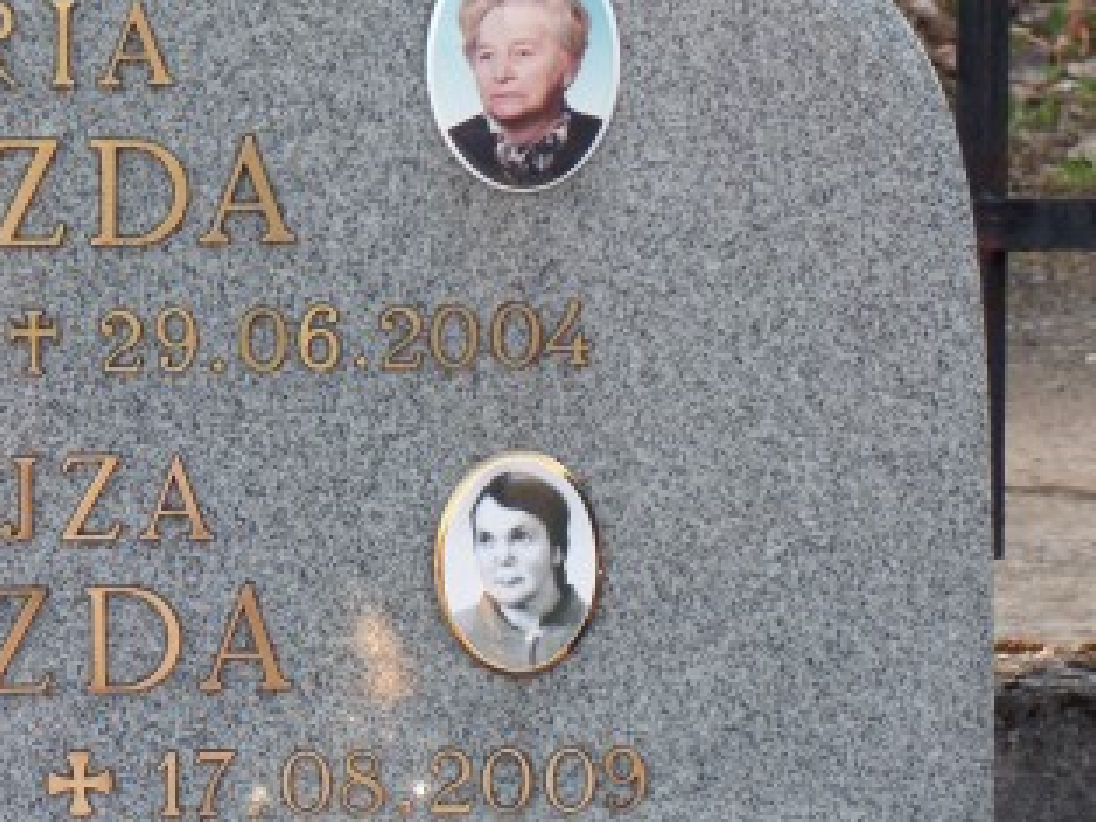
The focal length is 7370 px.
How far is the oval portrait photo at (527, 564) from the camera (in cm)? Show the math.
Edge pixels: (516, 451), (516, 675)
Actual size ≈ 10.6 cm
Apparent size = 675 − 451 = 224 px
Distance from the camera = focal length × actual size ÷ apparent size = 7370 × 10.6 ÷ 224 = 348.8 cm
